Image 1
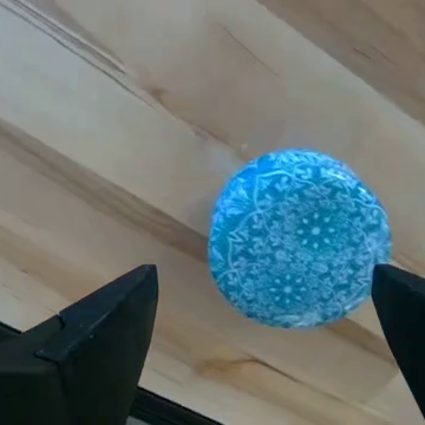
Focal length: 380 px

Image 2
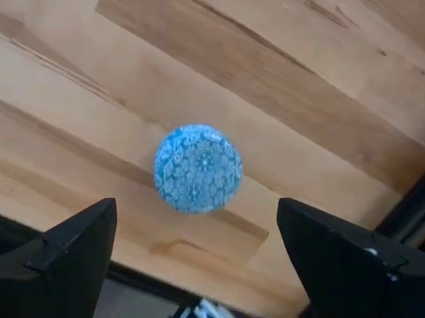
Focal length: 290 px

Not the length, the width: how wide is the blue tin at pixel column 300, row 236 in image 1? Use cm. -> A grasp on the blue tin at pixel column 300, row 236 in image 1 requires a jaw opening of about 6.2 cm.
